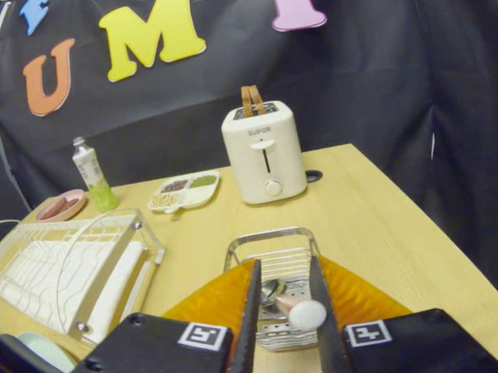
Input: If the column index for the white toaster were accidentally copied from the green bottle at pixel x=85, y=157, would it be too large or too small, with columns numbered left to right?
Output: too small
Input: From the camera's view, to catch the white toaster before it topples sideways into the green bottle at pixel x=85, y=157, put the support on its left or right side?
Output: left
